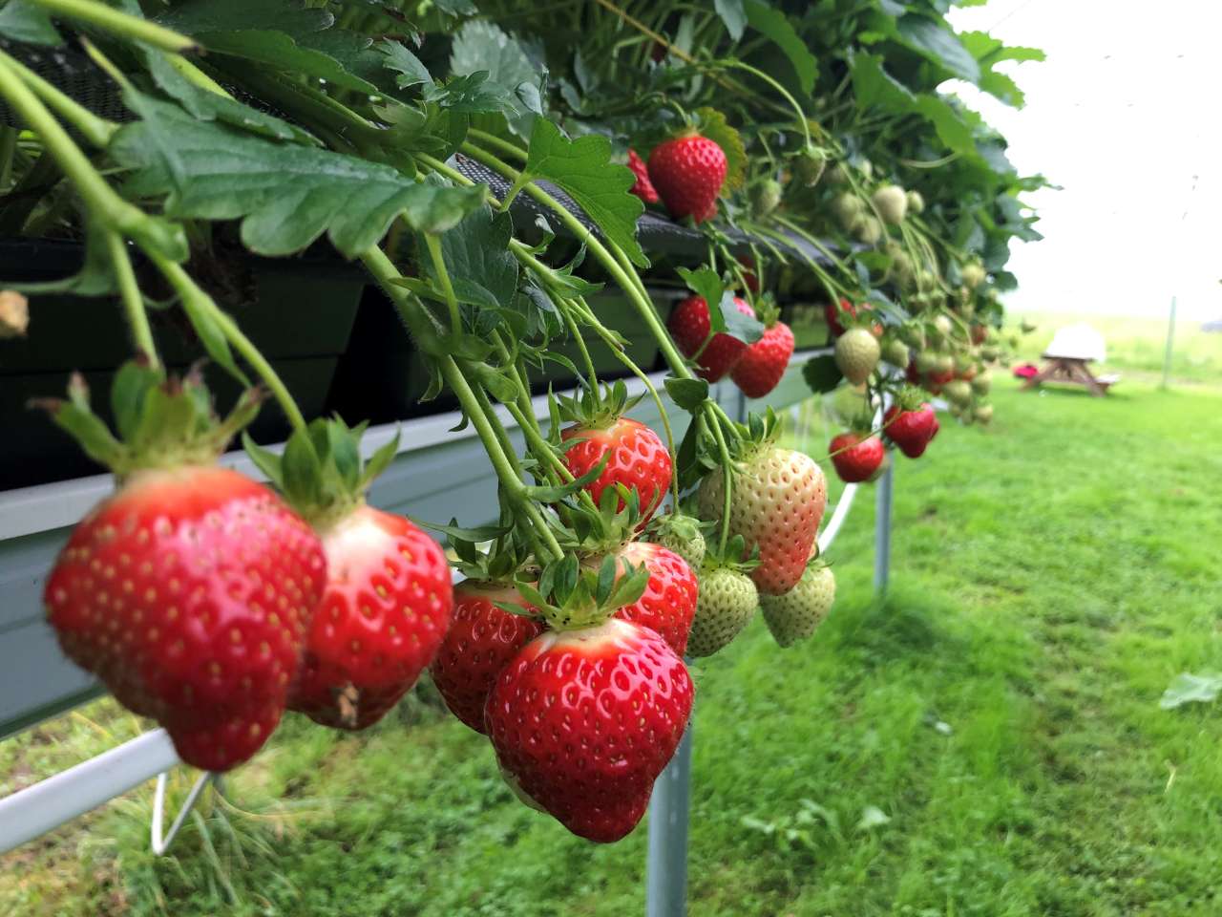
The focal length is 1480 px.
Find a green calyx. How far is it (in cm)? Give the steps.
Position in the image: (151, 419)
Edge pixels: (31, 405), (251, 419)
Size in the image = √((251 − 31)² + (419 − 405)²) = 220 px
Real size ≈ 3.0 cm
Depth = focal length × real size ÷ size in the image = 1480 × 3.0 ÷ 220 = 20.2 cm
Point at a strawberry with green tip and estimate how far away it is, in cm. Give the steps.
Position in the image: (183, 572)
Edge pixels: (132, 363), (231, 767)
Size in the image = √((231 − 132)² + (767 − 363)²) = 416 px
Real size ≈ 5.7 cm
Depth = focal length × real size ÷ size in the image = 1480 × 5.7 ÷ 416 = 20.3 cm
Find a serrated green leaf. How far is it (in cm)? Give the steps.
Position in the image: (279, 184)
Edge pixels: (110, 152), (454, 222)
Size in the image = √((454 − 110)² + (222 − 152)²) = 351 px
Real size ≈ 5.4 cm
Depth = focal length × real size ÷ size in the image = 1480 × 5.4 ÷ 351 = 22.8 cm
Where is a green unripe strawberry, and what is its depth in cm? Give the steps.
Position in the image: (721, 610)
Edge pixels: (698, 655), (740, 572)
Size in the image = √((740 − 698)² + (655 − 572)²) = 93 px
Real size ≈ 2.5 cm
Depth = focal length × real size ÷ size in the image = 1480 × 2.5 ÷ 93 = 39.8 cm
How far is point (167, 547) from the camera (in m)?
0.20
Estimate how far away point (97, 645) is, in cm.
20.6
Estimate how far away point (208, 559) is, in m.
0.20
